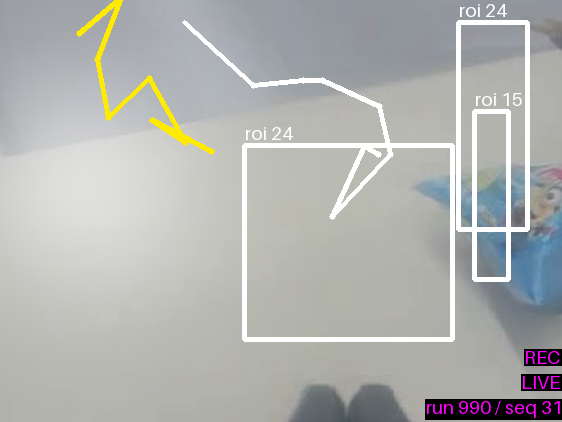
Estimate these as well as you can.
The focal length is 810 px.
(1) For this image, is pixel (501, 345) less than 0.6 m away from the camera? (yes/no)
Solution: yes
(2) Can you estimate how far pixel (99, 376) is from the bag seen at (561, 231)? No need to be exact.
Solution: roughly 0.25 m
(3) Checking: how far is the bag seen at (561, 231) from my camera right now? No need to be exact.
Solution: roughly 0.37 m
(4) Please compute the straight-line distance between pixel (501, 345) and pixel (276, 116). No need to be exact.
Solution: roughly 0.37 m
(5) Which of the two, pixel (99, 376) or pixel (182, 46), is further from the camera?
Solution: pixel (182, 46)
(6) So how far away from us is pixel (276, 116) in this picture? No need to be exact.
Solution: roughly 0.72 m
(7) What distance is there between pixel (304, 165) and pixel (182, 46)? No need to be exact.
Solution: roughly 0.26 m
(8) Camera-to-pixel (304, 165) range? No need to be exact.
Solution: roughly 0.62 m
